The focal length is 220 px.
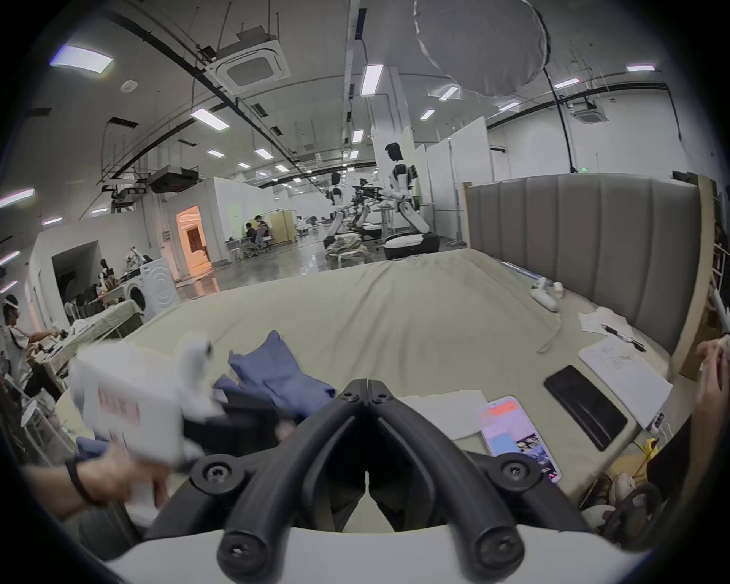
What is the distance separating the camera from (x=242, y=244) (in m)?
6.401

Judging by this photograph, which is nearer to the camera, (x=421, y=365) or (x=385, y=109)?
(x=421, y=365)

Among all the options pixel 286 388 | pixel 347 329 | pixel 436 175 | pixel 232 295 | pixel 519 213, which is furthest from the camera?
pixel 436 175

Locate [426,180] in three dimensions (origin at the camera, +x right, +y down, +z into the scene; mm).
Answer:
(1273, -2342, 4023)

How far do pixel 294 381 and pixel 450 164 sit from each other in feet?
12.037

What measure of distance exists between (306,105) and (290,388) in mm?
8362

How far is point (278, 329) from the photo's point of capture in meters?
0.570

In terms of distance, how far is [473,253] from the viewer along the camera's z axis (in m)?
0.992

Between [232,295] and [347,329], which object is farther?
[232,295]

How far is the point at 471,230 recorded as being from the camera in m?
1.051

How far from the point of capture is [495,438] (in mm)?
193

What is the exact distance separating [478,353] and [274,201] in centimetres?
855.0

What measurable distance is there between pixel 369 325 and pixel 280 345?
8.59 inches

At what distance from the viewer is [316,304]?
70.7cm

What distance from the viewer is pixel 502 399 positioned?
24.4 centimetres

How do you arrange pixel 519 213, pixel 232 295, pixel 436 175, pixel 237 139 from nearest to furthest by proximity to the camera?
pixel 519 213 → pixel 232 295 → pixel 436 175 → pixel 237 139

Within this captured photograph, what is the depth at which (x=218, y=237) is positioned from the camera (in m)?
6.112

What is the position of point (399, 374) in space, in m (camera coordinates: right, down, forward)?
(0.059, 0.141, 0.351)

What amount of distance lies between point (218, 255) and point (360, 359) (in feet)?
25.822

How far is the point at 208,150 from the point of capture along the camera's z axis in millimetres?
5906

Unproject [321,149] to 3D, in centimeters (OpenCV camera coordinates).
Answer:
(-171.7, -567.8, 729.0)

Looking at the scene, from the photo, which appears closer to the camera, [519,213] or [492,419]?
[492,419]

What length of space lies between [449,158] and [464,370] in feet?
11.771
